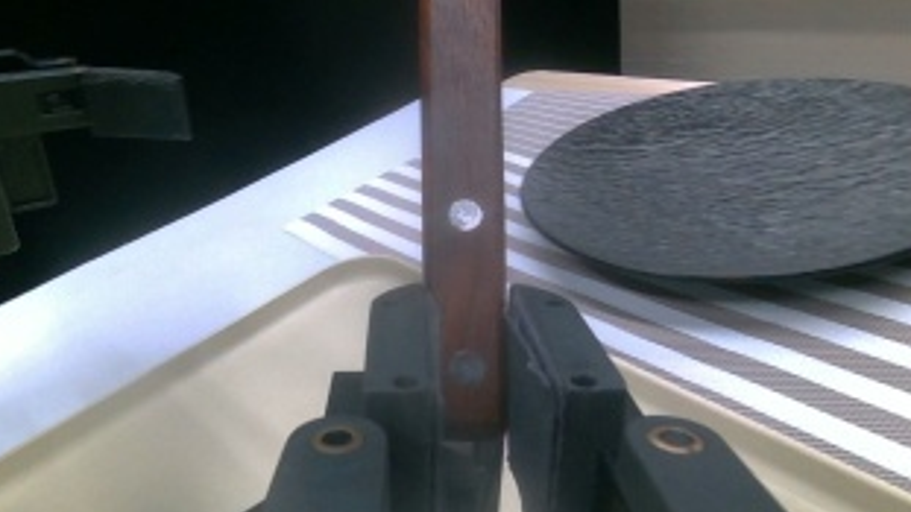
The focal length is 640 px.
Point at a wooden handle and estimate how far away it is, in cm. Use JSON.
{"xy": [467, 191], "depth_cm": 9.2}
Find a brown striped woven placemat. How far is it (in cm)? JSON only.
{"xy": [874, 358], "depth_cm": 21.7}
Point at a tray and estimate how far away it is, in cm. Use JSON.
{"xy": [162, 457], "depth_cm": 26.8}
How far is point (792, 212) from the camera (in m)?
0.285
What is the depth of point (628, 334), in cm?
25.9
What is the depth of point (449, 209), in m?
0.091
